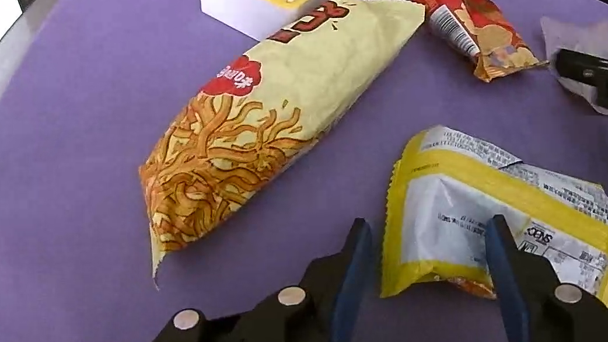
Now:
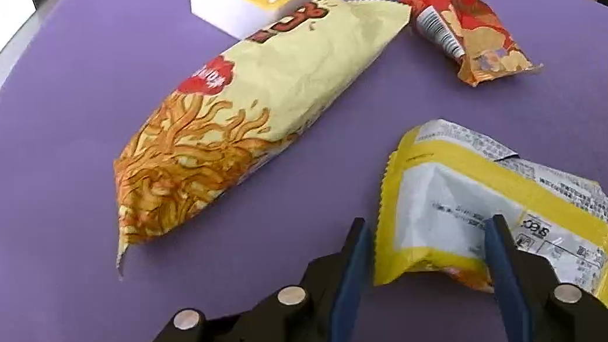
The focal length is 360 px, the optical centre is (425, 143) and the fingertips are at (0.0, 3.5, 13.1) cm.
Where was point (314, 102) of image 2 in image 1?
[342, 101]
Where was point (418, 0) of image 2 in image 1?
out of view
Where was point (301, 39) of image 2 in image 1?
[325, 39]
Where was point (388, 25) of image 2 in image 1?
[405, 24]
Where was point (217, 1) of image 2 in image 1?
[231, 0]
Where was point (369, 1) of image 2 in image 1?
[384, 0]
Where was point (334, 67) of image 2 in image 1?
[359, 66]
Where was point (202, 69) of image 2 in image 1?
[227, 70]
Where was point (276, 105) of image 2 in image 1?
[307, 104]
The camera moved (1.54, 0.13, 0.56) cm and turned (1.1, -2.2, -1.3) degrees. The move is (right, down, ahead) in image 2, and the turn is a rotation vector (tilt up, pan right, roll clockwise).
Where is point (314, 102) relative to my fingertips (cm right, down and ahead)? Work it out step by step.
In image 1: (342, 101)
Lens distortion: small
Without the rotation = (342, 101) rotated by (-1.1, 2.2, 1.3) degrees = (357, 107)
Disparity in x = 357 - 314 = 43 px
Pixels from centre = 357 - 425 = -68 px
Depth = (focal length * move right - pixels from centre * move ahead) / disparity = (360 * 1.54 - (-68) * 0.56) / 43 = (554.4 - (-38.08)) / 43 = 592.48 / 43 = 13.8 cm
Right of the camera = (x - centre x) * depth / focal length = (314 - 425) * 13.8 / 360 = -4.3 cm
Down from the camera = (y - centre y) * depth / focal length = (102 - 143) * 13.8 / 360 = -1.6 cm
Offset = (right, down, depth) - fingertips = (-4.3, -1.6, 13.8) - (0.0, 3.5, 13.1) = (-4.3, -5.1, 0.7) cm
Would closing now pinch that exact spot? no
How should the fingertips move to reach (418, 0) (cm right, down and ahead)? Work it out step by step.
In image 1: out of view, so can't triangulate
Depth ≈ 17.6 cm
Right of the camera ≈ -0.4 cm
Down from the camera ≈ -7.4 cm
Offset = (right, down, depth) - fingertips = (-0.4, -7.4, 17.6) - (0.0, 3.5, 13.1) = (-0.4, -10.9, 4.5) cm
Would closing now pinch that exact spot? no
